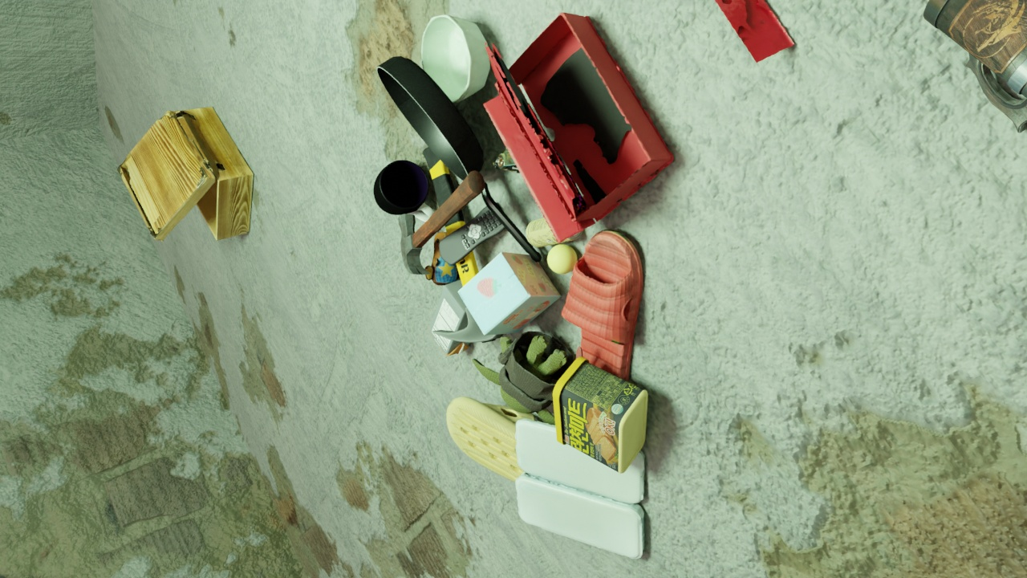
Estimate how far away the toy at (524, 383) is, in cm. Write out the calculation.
Edge pixels: (473, 360), (554, 387)
True size across the line of sight ≈ 12.6 cm
Apparent size = √((554 - 473)² + (387 - 360)²) = 85 px
Focal length ≈ 740 px
Distance = focal length × true size / apparent size = 740 × 12.6 / 85 = 109.7 cm
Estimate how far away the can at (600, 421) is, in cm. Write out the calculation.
Edge pixels: (552, 390), (645, 438)
True size across the line of sight ≈ 13.7 cm
Apparent size = √((645 - 552)² + (438 - 390)²) = 105 px
Distance = focal length × true size / apparent size = 740 × 13.7 / 105 = 96.6 cm
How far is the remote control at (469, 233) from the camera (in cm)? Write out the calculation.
Edge pixels: (441, 256), (497, 217)
True size across the line of sight ≈ 10.3 cm
Apparent size = √((497 - 441)² + (256 - 217)²) = 68 px
Distance = focal length × true size / apparent size = 740 × 10.3 / 68 = 112.1 cm
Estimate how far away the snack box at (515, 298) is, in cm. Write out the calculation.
Edge pixels: (474, 319), (542, 268)
True size across the line of sight ≈ 12.0 cm
Apparent size = √((542 - 474)² + (319 - 268)²) = 85 px
Distance = focal length × true size / apparent size = 740 × 12.0 / 85 = 104.5 cm
